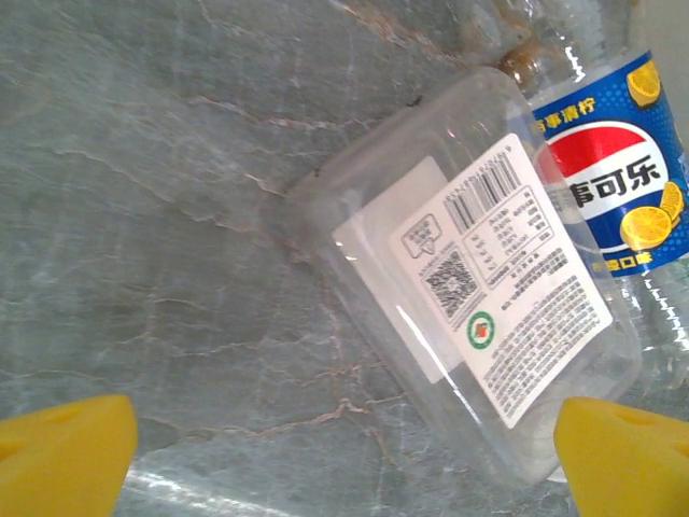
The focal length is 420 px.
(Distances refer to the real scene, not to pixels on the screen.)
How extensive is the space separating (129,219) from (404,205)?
0.096 m

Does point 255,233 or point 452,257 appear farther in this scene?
point 255,233

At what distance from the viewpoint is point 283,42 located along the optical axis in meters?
0.163

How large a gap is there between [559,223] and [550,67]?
0.208 ft

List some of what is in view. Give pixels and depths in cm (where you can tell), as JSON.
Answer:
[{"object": "clear bottle", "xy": [616, 172]}, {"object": "blue-labelled bottle", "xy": [614, 205], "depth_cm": 16.0}]

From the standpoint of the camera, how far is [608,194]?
16.0cm

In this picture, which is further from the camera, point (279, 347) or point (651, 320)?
point (651, 320)

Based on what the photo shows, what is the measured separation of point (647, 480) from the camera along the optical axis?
2.64 inches

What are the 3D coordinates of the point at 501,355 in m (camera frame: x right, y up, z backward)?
(0.056, -0.033, -0.145)

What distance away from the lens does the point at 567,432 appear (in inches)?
3.51

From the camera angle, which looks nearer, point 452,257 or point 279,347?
point 452,257

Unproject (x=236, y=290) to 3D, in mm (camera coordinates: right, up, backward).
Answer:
(-40, -12, -164)

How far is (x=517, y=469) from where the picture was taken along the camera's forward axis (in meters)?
0.152

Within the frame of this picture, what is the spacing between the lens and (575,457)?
87mm

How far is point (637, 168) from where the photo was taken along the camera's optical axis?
0.155 m

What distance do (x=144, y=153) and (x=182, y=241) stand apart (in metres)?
0.034

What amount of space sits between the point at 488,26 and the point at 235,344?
0.560ft

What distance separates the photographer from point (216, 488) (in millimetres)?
167
